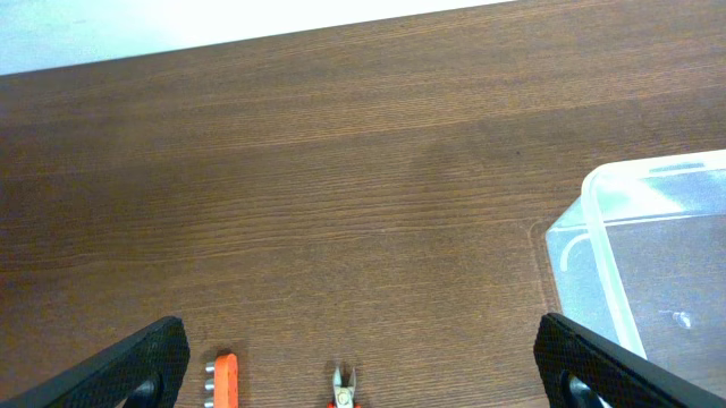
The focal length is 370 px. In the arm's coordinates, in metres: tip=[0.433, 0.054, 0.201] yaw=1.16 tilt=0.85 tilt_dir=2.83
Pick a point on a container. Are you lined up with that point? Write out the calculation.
Container: pixel (636, 239)
Spot straight below the gripper: (390, 350)
Error right in the picture ≈ 0.202 m
Error up in the picture ≈ 0.084 m
Picture right, in the arm's axes = (cos(yaw), sin(yaw)) = (cos(1.16), sin(1.16)) = (0.399, 0.917)
Picture up, in the arm's axes = (-sin(yaw), cos(yaw)) = (-0.917, 0.399)
Move = error right · picture right + error up · picture up = 0.202 · (0.399, 0.917) + 0.084 · (-0.917, 0.399) = (0.004, 0.219) m
Target = tip + move = (0.433, 0.054) + (0.004, 0.219) = (0.437, 0.273) m
Length of the move = √(0.004² + 0.219²) = 0.219 m
Lined up (within 0.02 m)? 0.219 ≥ 0.02, so no
